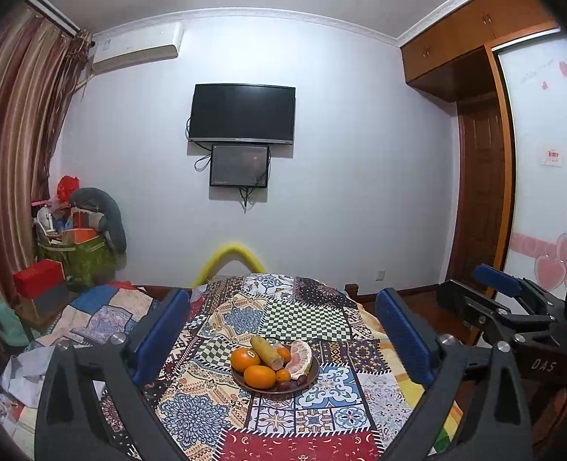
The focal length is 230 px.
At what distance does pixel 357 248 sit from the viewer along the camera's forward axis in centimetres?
181.9

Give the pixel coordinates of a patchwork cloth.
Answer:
(283, 426)

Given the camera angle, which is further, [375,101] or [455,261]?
[455,261]

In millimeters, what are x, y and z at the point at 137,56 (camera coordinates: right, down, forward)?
(-1170, -1378, 1168)

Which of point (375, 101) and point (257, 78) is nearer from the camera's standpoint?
point (257, 78)

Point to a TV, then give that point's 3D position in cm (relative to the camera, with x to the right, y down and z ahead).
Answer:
(242,113), at (-27.9, -79.5, 141.6)

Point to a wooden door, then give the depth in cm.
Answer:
[478, 192], 152.5 cm

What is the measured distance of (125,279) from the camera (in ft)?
5.110

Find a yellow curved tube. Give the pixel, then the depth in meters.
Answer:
(230, 258), 1.651 meters

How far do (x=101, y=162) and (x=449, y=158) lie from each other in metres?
3.169

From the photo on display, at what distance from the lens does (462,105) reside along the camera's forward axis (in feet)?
5.045

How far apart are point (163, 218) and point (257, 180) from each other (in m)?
0.745

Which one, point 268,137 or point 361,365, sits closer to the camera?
point 361,365

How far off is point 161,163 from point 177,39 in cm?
102.5

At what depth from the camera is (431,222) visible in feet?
6.229

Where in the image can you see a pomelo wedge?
(300, 360)

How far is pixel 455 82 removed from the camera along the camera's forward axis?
1249 millimetres

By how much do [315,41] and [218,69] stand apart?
835 mm

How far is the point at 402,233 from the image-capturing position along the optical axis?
1865 mm

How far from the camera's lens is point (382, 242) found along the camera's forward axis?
6.068 feet

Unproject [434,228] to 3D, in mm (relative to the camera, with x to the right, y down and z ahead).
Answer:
(1479, -14, 1921)

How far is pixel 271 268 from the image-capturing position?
1737 millimetres
